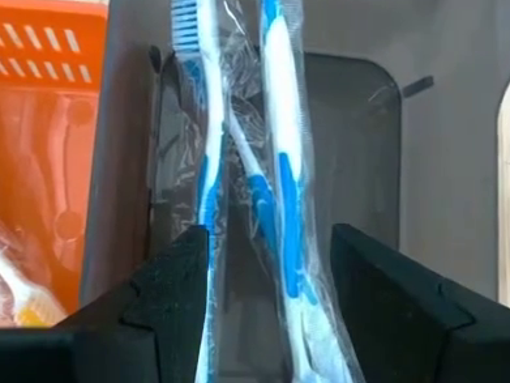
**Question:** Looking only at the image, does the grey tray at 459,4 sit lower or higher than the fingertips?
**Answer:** Higher

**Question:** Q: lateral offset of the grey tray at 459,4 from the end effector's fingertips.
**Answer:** Right by 7.4 centimetres

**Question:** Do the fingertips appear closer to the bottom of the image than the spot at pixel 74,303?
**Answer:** No

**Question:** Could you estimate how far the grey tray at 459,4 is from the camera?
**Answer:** 15.3 centimetres

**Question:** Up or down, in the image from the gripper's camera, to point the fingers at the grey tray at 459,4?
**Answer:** Up

